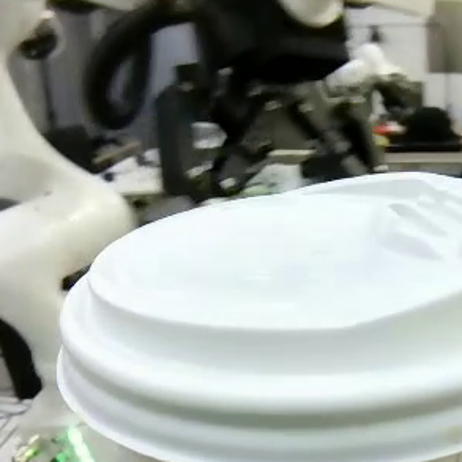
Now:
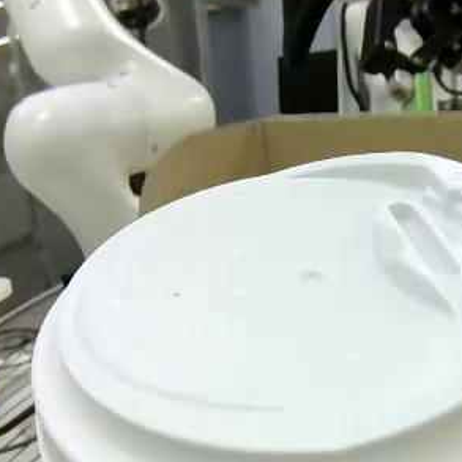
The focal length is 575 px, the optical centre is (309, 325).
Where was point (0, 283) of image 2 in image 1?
out of view
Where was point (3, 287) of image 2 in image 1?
out of view
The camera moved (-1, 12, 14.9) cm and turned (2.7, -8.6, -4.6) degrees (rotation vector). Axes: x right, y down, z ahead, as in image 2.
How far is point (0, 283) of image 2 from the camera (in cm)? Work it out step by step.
Match in image 1: out of view, so can't triangulate
Estimated depth ≈ 89.9 cm
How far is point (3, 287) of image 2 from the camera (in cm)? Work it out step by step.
Match in image 1: out of view, so can't triangulate
Estimated depth ≈ 87.8 cm
